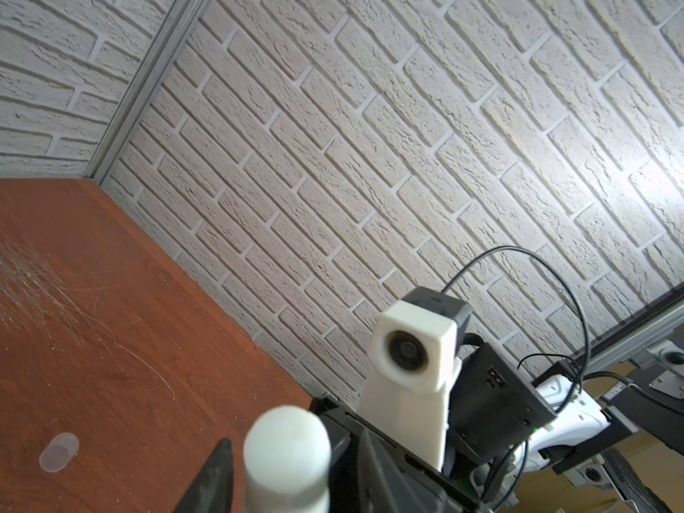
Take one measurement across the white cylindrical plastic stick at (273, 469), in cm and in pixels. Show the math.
True size ≈ 1.9 cm
Edges: (245, 469), (327, 469)
Size in the image = 327 − 245 = 82 px
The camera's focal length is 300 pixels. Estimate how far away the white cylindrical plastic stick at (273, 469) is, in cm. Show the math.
Distance from the camera = focal length × true size / size in the image = 300 × 1.9 / 82 = 7.0 cm
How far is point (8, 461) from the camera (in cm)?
28.3
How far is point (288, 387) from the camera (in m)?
0.669
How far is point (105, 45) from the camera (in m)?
0.515
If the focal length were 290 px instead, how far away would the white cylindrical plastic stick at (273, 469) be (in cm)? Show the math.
Distance from the camera = focal length × true size / size in the image = 290 × 1.9 / 82 = 6.7 cm
